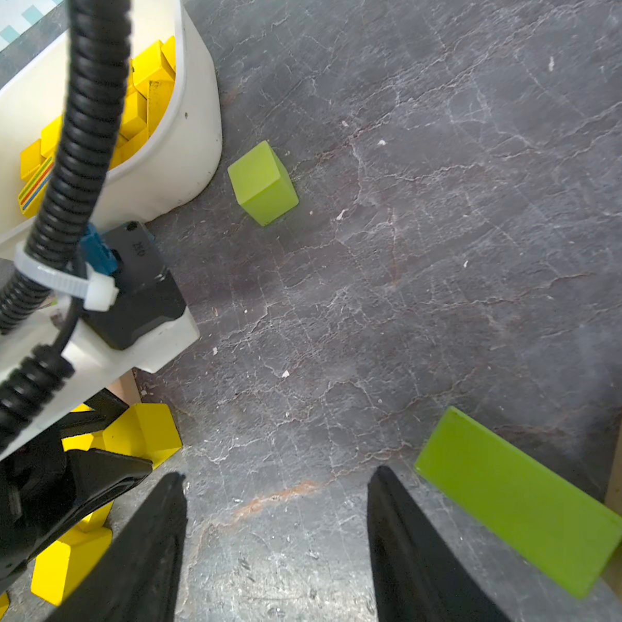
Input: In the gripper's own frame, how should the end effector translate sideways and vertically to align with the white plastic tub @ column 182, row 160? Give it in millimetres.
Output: Left 61mm / up 62mm.
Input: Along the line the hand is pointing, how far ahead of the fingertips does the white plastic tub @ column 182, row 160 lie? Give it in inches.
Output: 7.1in.
